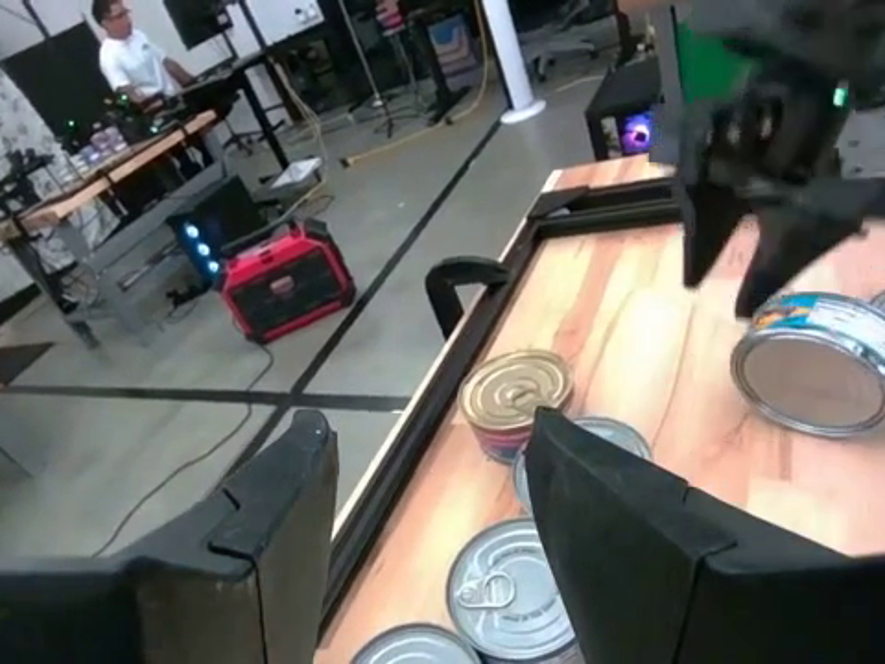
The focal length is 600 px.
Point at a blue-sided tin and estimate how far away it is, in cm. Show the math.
Pixel: (821, 360)
Endpoints: (785, 426), (864, 301)
Span in pixels = √((864 − 785)² + (426 − 301)²) = 148 px
Actual span ≈ 8.6 cm
Distance from the camera = focal length × actual span / span in pixels = 600 × 8.6 / 148 = 34.9 cm
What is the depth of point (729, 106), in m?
0.332
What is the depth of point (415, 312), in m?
2.415
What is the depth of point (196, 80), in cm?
388.0
